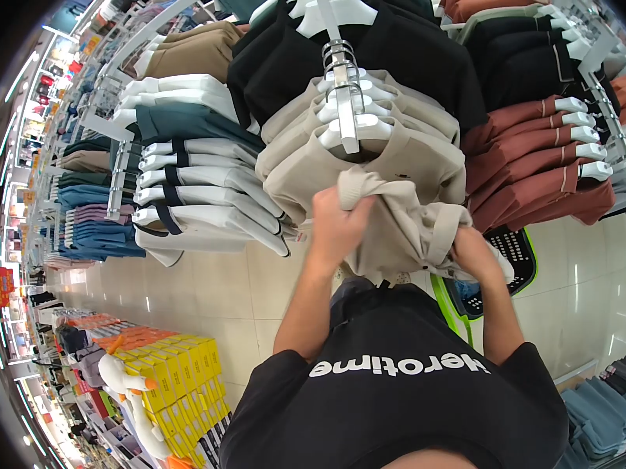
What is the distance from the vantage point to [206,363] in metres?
1.586

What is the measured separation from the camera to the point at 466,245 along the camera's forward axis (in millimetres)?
373

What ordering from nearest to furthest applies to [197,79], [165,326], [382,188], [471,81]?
[382,188]
[471,81]
[197,79]
[165,326]

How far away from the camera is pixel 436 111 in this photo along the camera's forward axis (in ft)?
1.308

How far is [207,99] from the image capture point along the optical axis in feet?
1.552

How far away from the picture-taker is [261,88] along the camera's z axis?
1.392ft

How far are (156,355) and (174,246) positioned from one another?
1.180m

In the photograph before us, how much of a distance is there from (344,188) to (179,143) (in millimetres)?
517

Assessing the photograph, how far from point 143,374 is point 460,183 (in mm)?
1749

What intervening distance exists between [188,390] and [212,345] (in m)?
0.488

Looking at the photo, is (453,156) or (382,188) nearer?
(382,188)

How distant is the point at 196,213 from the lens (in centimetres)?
54.3

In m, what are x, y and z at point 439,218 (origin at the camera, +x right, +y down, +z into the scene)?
(0.200, -0.028, 0.344)

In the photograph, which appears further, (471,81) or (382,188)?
(471,81)

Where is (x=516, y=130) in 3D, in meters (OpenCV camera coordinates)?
(0.438, -0.244, 0.346)

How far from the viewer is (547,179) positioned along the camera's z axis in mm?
320

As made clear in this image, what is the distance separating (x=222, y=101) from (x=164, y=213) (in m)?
0.309

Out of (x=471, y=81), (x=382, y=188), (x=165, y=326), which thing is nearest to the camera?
(x=382, y=188)

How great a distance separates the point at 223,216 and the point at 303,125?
28.2cm

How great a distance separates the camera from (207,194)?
0.554m

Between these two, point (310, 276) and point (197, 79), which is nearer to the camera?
point (310, 276)

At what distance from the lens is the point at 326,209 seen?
0.280m

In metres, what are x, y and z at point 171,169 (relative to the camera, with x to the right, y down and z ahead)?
(-0.382, -0.178, 0.546)
